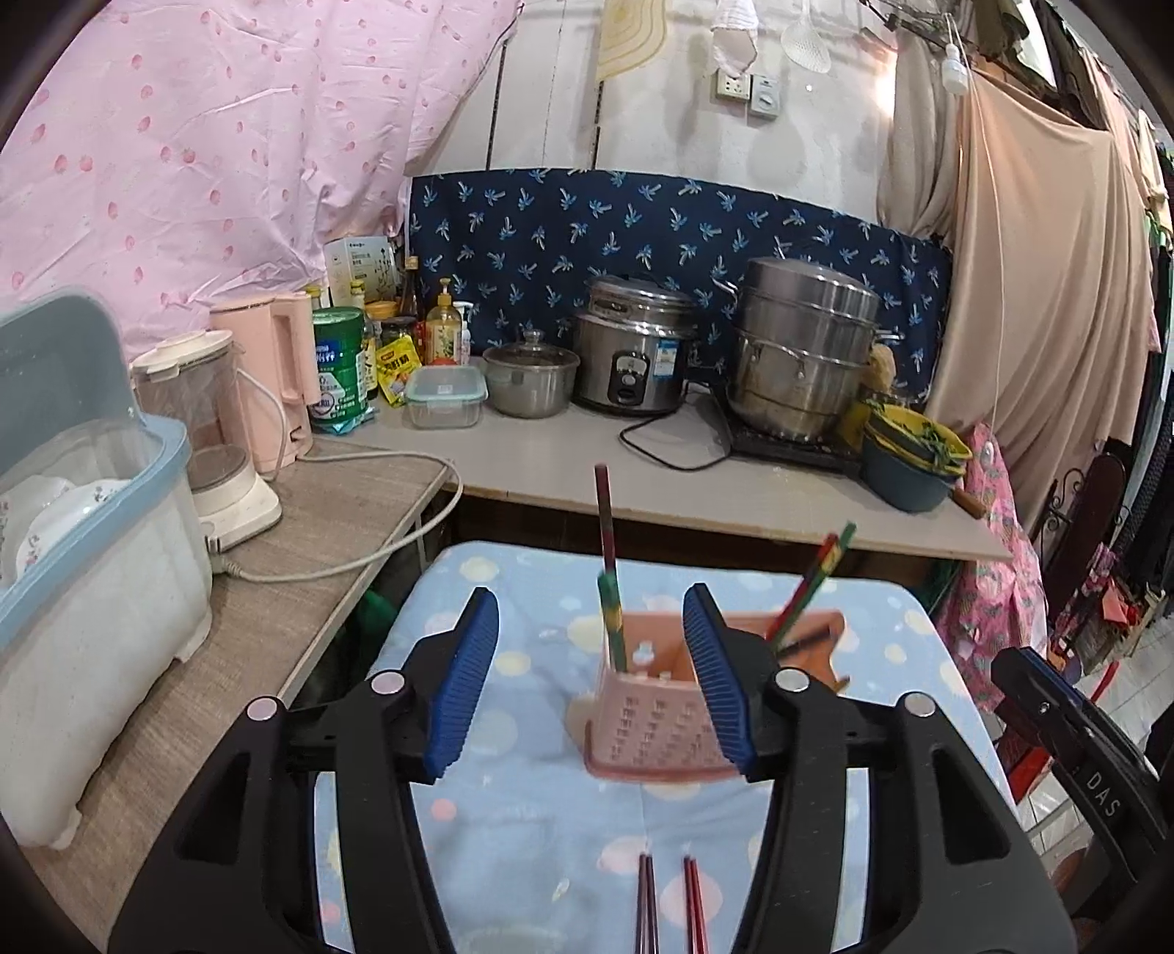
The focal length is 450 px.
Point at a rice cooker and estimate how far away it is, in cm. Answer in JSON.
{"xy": [633, 332], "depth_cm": 80.6}
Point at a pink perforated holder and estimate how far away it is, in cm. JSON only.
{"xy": [650, 730], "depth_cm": 27.4}
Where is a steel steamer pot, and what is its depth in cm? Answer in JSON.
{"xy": [805, 319], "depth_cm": 67.2}
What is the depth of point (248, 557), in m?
0.382
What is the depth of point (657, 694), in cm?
25.2
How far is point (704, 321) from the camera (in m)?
1.053
